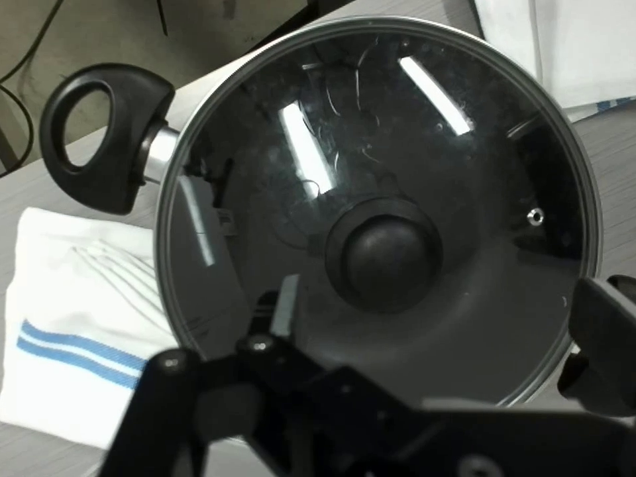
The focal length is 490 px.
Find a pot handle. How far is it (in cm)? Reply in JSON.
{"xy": [153, 112], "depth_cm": 26.7}
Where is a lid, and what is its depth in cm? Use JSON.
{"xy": [477, 173], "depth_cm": 26.6}
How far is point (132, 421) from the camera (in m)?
0.090
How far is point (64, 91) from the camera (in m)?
0.254
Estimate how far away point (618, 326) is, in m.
0.135
